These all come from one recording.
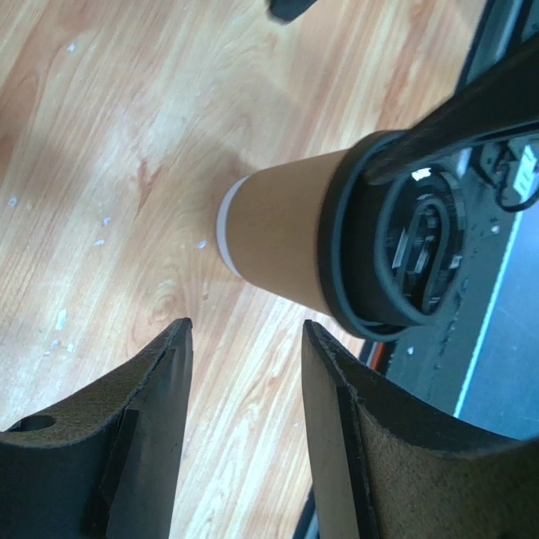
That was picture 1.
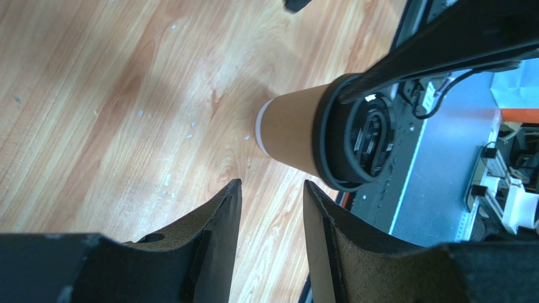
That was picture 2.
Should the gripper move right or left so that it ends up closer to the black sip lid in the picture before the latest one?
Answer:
right
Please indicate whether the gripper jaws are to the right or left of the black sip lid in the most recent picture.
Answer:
left
